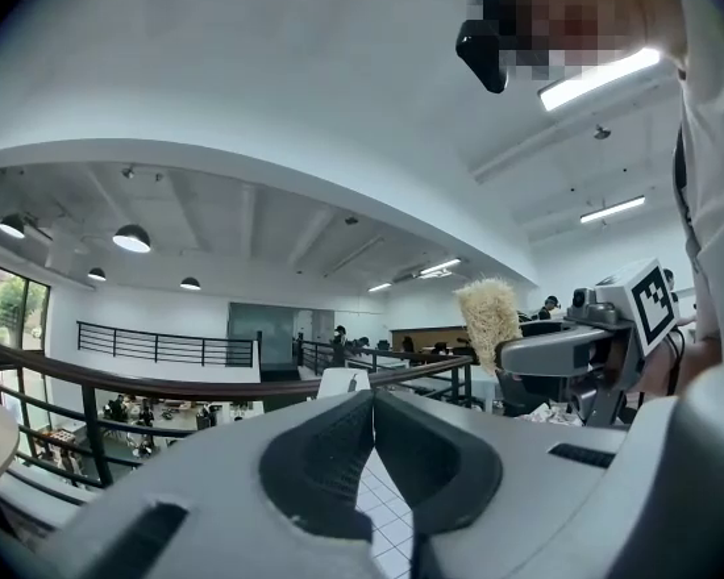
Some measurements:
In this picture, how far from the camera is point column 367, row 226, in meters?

4.452 meters

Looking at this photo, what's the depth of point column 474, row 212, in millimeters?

2331 millimeters

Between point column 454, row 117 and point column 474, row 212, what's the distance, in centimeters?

126.5 centimeters

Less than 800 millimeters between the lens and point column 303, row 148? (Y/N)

N

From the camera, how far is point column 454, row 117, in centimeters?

189.5 centimeters

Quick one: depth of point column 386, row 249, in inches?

215.4 inches

